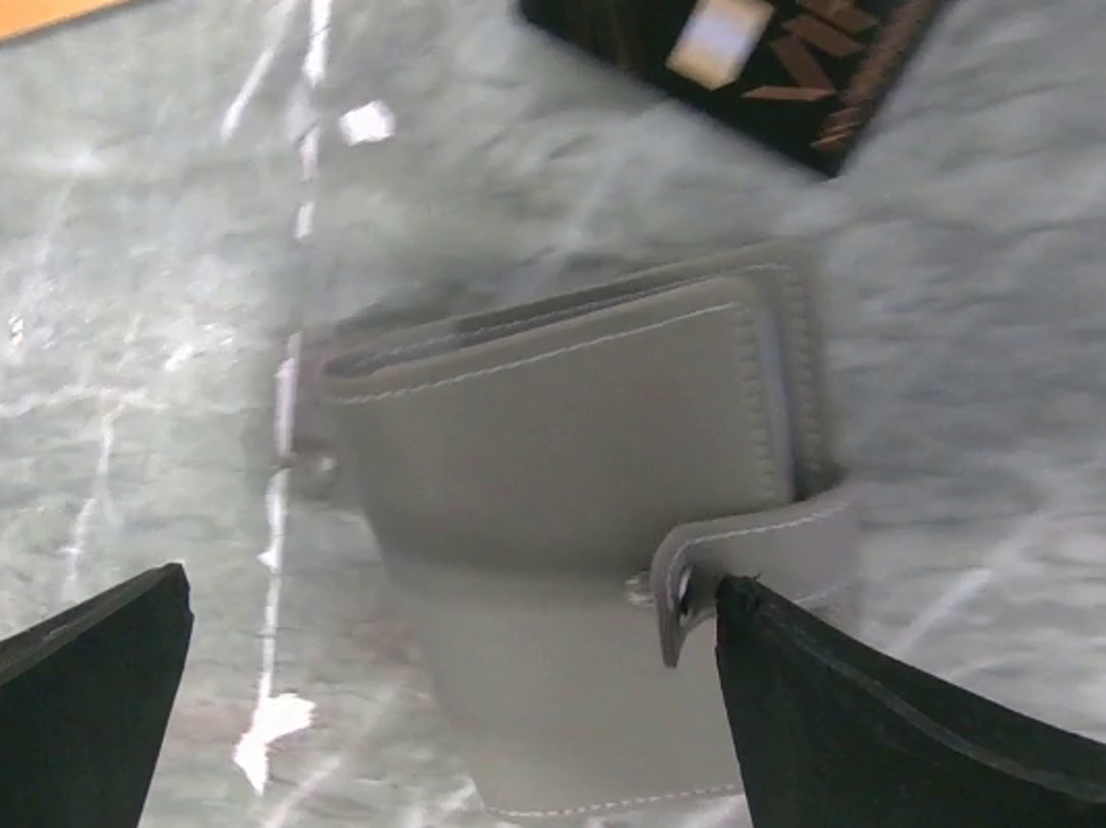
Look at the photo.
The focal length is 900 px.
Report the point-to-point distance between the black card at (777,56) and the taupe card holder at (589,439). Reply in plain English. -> The black card at (777,56) and the taupe card holder at (589,439) sit about 6.4 cm from each other.
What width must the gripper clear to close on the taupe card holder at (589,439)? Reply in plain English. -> The physical width of the taupe card holder at (589,439) comes out to 8.5 cm.
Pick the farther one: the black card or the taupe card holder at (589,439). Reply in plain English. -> For the black card versus the taupe card holder at (589,439), the deeper object is the taupe card holder.
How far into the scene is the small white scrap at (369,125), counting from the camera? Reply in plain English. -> Measured from the camera, the small white scrap at (369,125) is 13.9 cm away.
